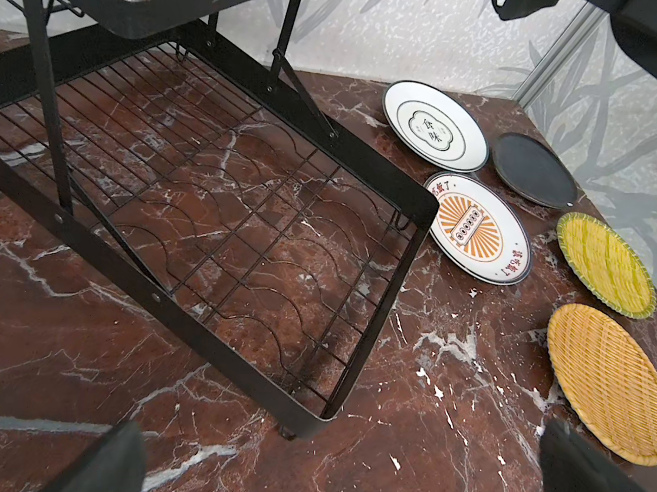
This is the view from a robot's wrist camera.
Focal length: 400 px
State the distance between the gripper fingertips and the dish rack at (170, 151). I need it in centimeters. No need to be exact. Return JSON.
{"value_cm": 42}
